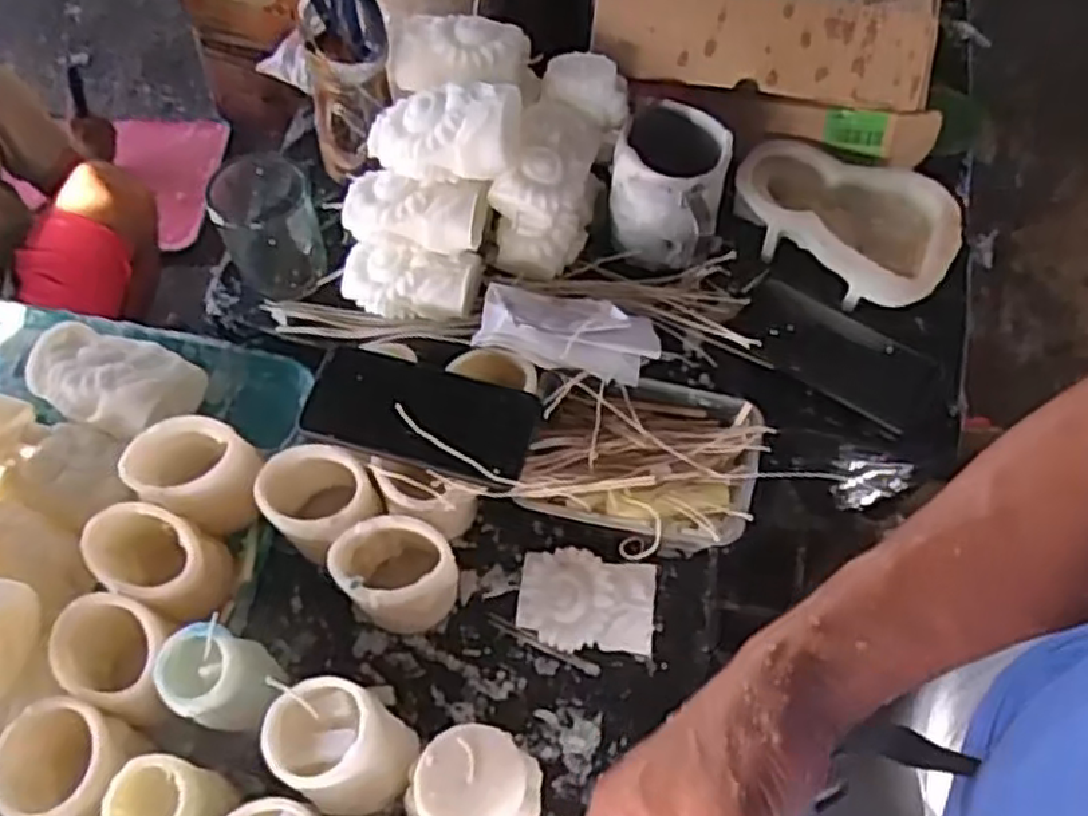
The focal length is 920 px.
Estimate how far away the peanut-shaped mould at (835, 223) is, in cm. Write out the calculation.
Edges: (734, 186), (961, 246)
Actual size ≈ 19.4 cm
Size in pixels = √((961 − 734)² + (246 − 186)²) = 235 px
Depth = focal length × actual size / size in pixels = 920 × 19.4 / 235 = 75.9 cm
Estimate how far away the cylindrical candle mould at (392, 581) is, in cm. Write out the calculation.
Edges: (327, 570), (459, 570)
Actual size ≈ 9.1 cm
Size in pixels = 459 − 327 = 132 px
Depth = focal length × actual size / size in pixels = 920 × 9.1 / 132 = 63.4 cm
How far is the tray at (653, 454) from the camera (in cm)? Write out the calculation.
Edges: (535, 440), (755, 487)
Actual size ≈ 16.3 cm
Size in pixels = √((755 − 535)² + (487 − 440)²) = 225 px
Depth = focal length × actual size / size in pixels = 920 × 16.3 / 225 = 66.6 cm
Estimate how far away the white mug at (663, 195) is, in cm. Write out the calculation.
Edges: (671, 100), (671, 269)
Actual size ≈ 13.4 cm
Size in pixels = 269 − 100 = 169 px
Depth = focal length × actual size / size in pixels = 920 × 13.4 / 169 = 72.9 cm
